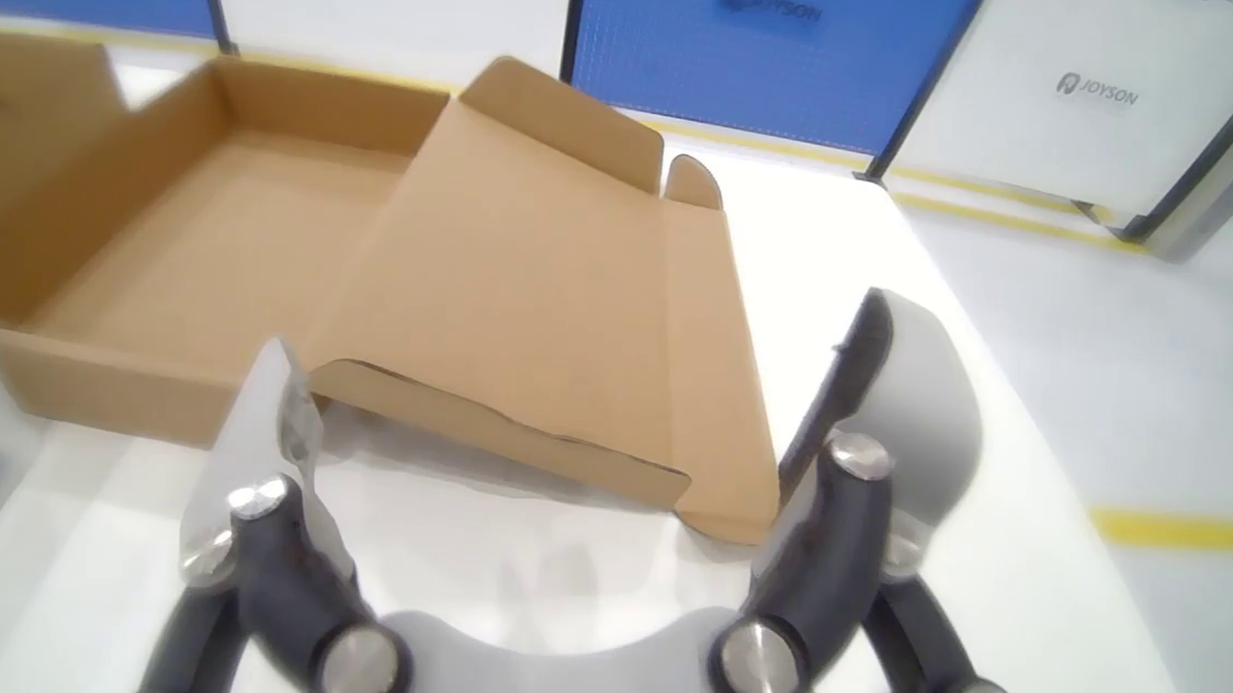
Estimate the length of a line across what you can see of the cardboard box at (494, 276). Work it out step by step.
Real size ≈ 48.5 cm
Edge pixels: (31, 195), (745, 321)
Apparent size = √((745 - 31)² + (321 - 195)²) = 725 px
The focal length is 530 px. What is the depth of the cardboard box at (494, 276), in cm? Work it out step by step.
Depth = focal length · real size / apparent size = 530 · 48.5 / 725 = 35.5 cm
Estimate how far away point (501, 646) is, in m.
0.23
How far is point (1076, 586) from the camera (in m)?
0.29
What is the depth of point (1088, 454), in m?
1.54
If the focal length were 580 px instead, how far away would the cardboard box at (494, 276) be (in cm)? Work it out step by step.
Depth = focal length · real size / apparent size = 580 · 48.5 / 725 = 38.8 cm
